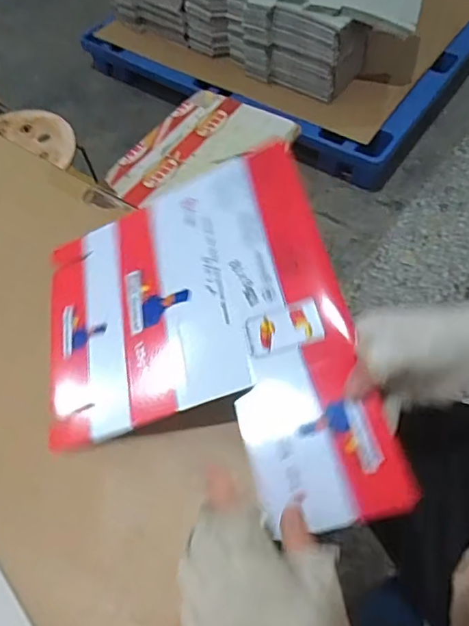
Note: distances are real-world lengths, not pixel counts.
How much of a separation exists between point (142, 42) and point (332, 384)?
158.0 centimetres

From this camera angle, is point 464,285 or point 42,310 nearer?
point 42,310

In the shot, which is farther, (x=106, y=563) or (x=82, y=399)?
(x=82, y=399)

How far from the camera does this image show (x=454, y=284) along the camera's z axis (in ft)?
4.32

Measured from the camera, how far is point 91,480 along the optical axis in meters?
0.47

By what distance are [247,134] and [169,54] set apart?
980mm

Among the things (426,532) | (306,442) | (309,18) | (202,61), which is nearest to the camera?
(306,442)

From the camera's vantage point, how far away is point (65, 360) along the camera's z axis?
522mm

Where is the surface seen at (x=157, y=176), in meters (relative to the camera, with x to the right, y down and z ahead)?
(-0.127, -0.226, 0.844)

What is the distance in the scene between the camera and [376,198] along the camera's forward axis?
4.782 ft

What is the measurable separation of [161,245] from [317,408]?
223mm

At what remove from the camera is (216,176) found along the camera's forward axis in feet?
1.73

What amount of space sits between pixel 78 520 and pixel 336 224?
1.10m

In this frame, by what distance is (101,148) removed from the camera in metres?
1.62

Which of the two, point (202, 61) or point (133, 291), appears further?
point (202, 61)

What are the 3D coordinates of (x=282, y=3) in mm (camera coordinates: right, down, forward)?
(126, -810, 1310)

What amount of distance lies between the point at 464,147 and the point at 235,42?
0.73 meters

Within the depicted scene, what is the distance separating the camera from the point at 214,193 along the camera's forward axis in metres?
0.52

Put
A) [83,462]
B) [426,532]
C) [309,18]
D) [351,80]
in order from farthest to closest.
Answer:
[351,80] > [309,18] > [426,532] > [83,462]

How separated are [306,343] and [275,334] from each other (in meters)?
0.03

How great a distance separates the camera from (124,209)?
0.61m

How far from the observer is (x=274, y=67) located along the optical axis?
1.44 meters

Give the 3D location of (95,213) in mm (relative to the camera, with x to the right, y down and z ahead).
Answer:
(-168, -120, 616)
